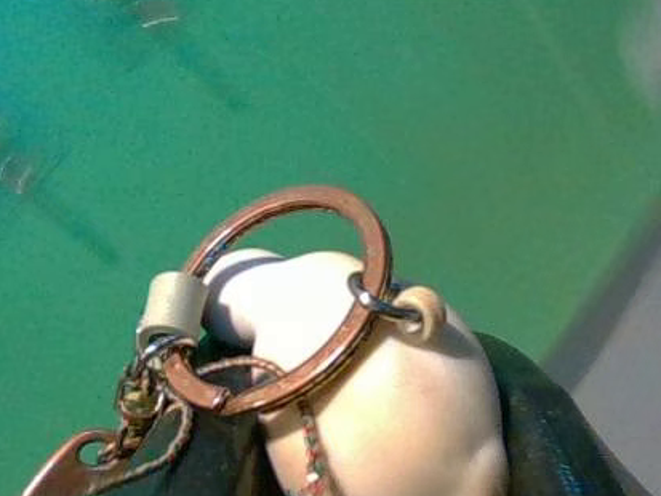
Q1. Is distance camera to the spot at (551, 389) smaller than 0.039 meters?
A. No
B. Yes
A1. A

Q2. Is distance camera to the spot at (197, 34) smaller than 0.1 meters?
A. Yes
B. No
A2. B

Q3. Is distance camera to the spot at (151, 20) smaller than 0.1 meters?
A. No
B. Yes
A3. A

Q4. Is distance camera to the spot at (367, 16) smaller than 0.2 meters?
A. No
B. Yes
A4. A

